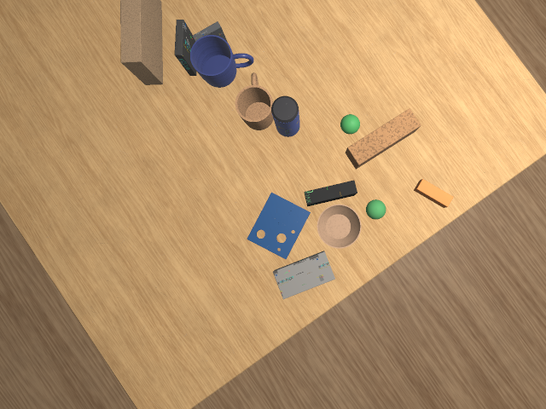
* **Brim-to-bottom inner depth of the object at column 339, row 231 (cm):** 3.0
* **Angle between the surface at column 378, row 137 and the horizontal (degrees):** 0
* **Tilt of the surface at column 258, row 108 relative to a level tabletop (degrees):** 0
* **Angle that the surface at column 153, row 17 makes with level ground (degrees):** 90
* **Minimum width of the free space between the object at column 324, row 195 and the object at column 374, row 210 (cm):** 3.3
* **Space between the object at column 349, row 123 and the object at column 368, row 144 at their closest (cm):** 2.3
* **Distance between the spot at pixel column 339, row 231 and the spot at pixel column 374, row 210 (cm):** 9.1
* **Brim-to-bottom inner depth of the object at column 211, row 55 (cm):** 8.6
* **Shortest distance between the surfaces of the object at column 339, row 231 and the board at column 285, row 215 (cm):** 3.0
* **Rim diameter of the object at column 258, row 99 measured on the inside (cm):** 6.7
